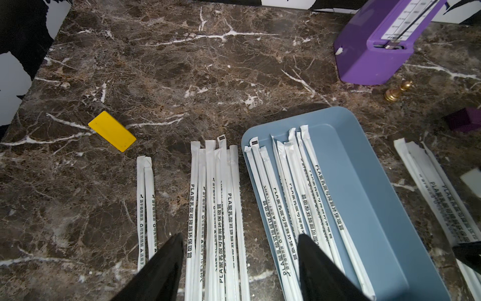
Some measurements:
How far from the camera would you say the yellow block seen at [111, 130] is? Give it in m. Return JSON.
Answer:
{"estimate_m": 0.256}
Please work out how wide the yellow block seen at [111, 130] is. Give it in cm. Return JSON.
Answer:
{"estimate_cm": 3.1}
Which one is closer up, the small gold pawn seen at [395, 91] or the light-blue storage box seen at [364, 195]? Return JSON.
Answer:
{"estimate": "light-blue storage box"}
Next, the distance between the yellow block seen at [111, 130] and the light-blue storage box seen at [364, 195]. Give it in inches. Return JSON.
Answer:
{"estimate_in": 15.7}
